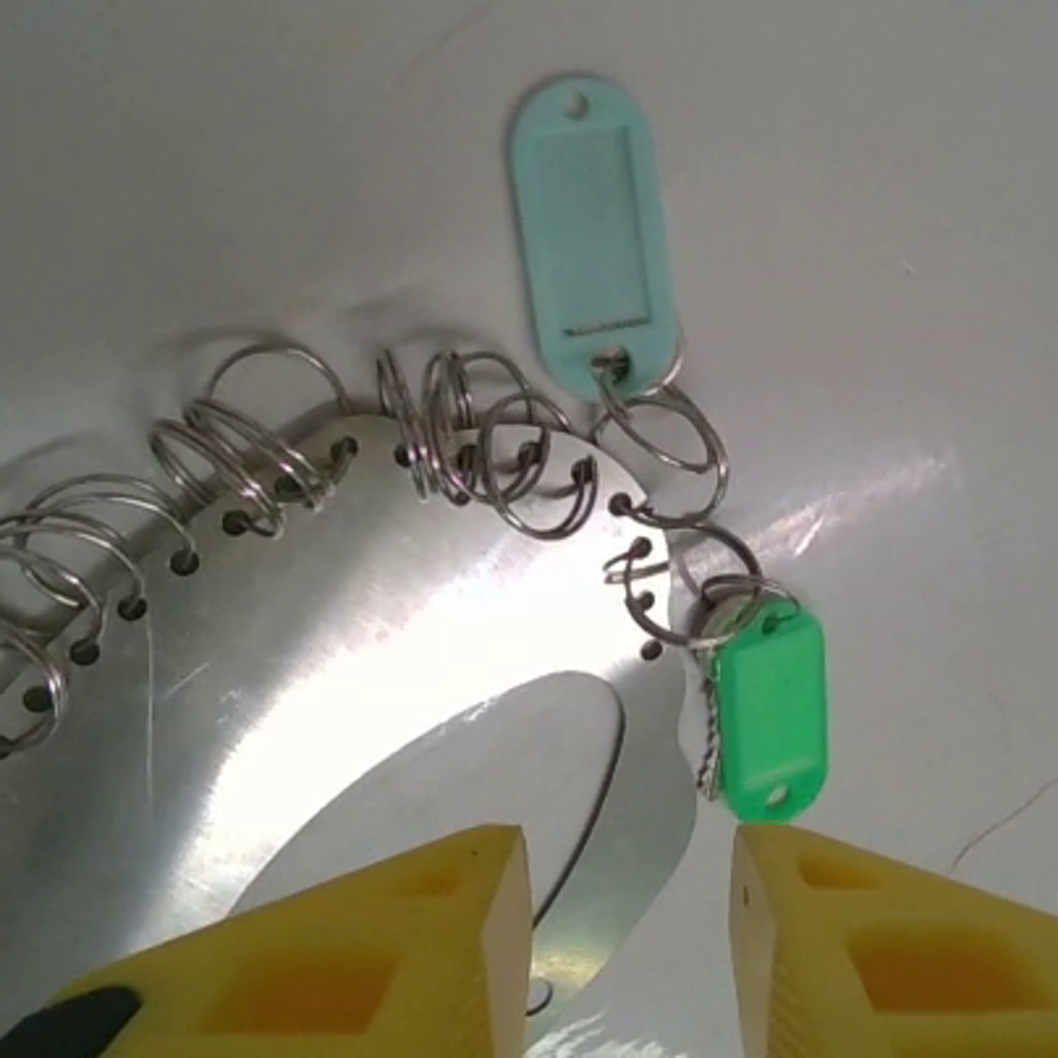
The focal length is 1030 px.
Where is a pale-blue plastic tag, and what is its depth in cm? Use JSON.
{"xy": [593, 208], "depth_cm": 15.8}
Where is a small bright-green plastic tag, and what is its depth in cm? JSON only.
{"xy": [771, 705], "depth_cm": 19.0}
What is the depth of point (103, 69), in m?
0.13
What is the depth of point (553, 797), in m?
0.19
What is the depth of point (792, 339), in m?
0.18
